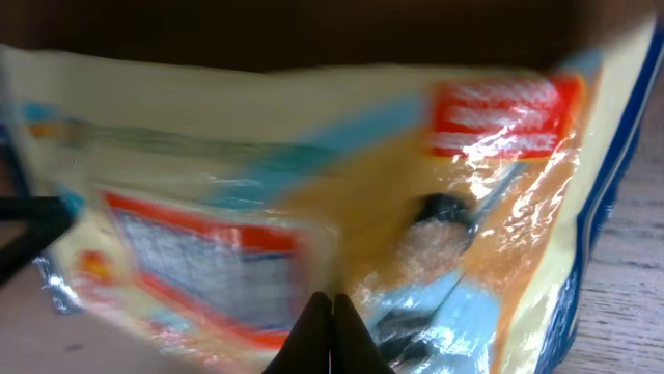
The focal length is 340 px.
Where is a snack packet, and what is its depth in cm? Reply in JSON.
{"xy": [399, 186], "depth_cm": 10.6}
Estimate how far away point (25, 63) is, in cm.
14.0
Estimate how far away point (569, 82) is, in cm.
8.8
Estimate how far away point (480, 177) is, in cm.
9.9
